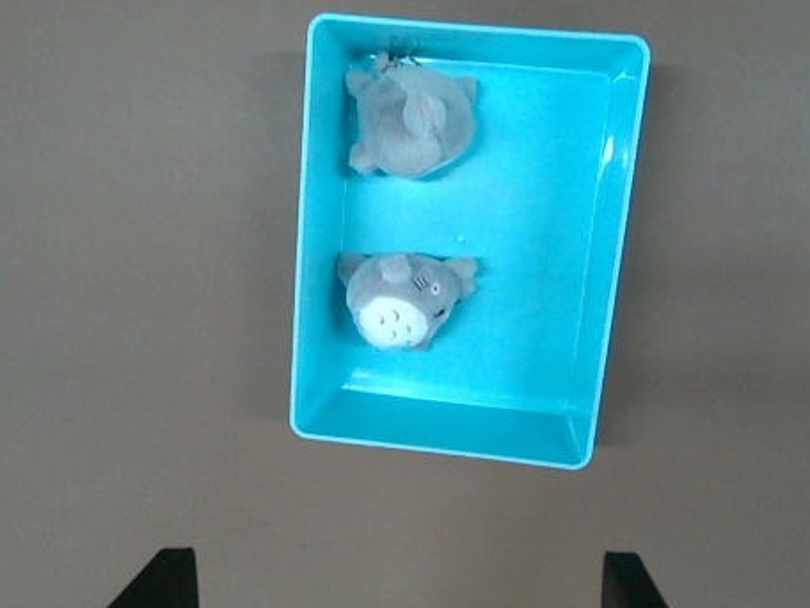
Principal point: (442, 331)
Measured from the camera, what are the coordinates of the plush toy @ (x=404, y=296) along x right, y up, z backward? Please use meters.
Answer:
[-0.031, 0.028, -0.556]
